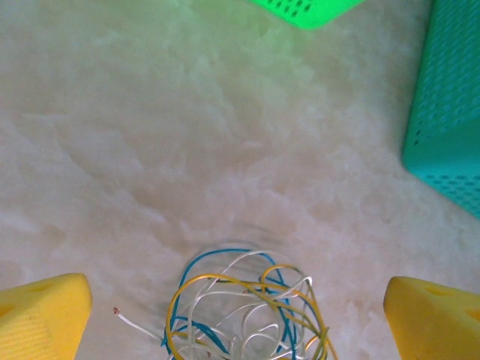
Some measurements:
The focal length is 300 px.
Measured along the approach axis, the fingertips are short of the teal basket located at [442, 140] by 15.2 centimeters.
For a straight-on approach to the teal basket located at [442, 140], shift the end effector 16.1 centimeters right and 0.1 centimeters up.
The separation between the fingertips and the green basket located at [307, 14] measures 21.7 centimeters.
